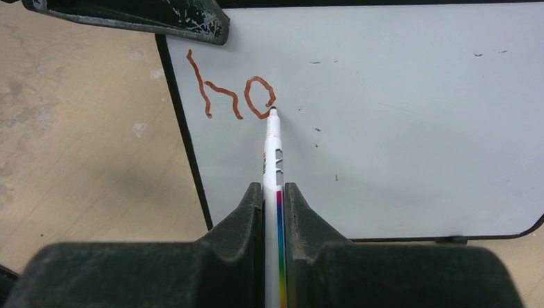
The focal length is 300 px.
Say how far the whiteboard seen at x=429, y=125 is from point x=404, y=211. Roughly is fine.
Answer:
Close to 9cm.
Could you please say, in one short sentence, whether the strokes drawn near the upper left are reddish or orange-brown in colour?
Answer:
Yes, the drawn strokes are a reddish, orange-brown colour.
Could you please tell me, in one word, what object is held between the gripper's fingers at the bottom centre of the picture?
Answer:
Marker.
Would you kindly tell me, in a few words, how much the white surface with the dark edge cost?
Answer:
Sorry, the photo can't show that.
